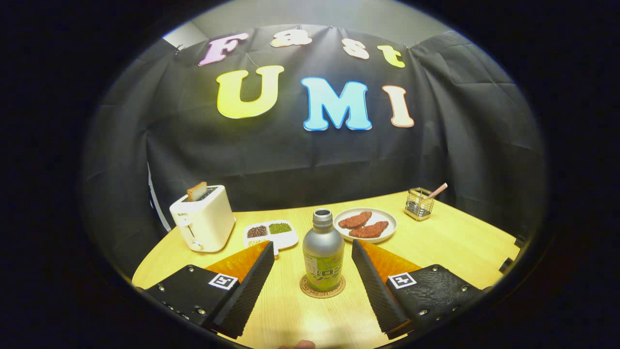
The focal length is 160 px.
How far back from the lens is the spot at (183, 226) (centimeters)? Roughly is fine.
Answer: Around 27 cm.
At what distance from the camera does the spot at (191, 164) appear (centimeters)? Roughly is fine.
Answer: The spot at (191, 164) sits about 52 cm away.
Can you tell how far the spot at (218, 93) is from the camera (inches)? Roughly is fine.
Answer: Roughly 19 in.
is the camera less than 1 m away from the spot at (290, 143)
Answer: Yes.
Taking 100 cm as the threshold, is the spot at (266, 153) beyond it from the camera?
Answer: No.
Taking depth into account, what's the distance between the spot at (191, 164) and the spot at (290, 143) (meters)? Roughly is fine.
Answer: Best guess: 0.45 m.
